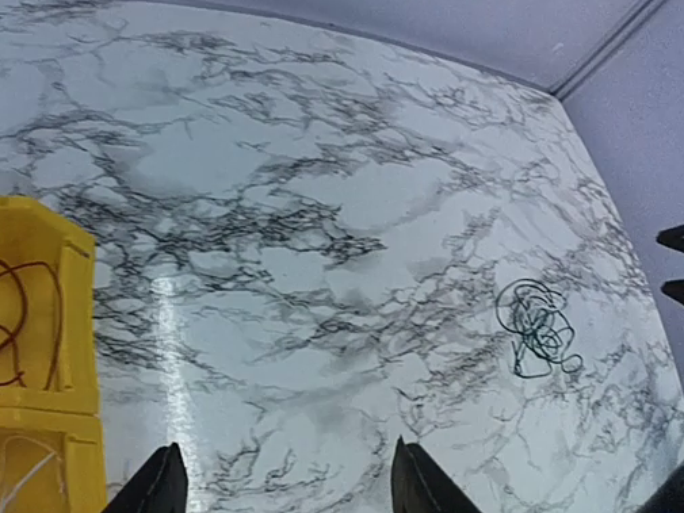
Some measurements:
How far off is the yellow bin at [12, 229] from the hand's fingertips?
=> approx 23.5 cm
